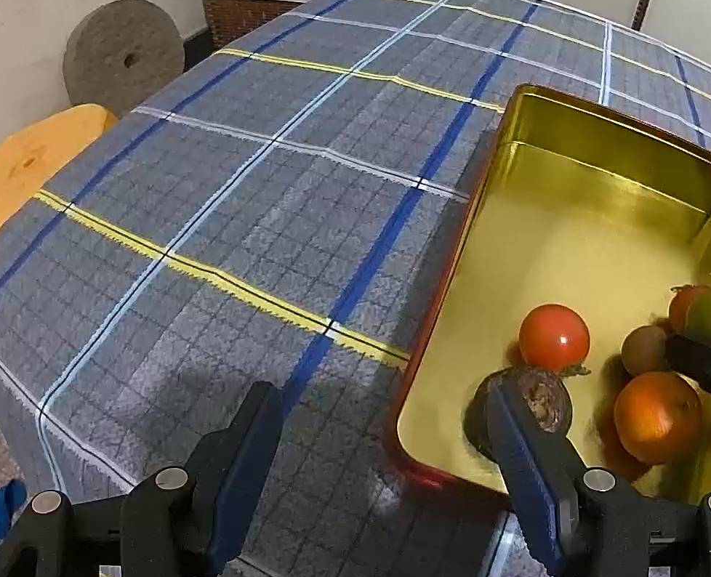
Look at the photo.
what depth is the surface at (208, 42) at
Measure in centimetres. 154.5 cm
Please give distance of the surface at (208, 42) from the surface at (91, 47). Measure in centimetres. 57.7 cm
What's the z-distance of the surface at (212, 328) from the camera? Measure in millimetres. 204 mm
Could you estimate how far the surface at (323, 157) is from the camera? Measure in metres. 0.273 m
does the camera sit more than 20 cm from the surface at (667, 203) Yes
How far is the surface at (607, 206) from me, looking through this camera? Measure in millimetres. 245 mm
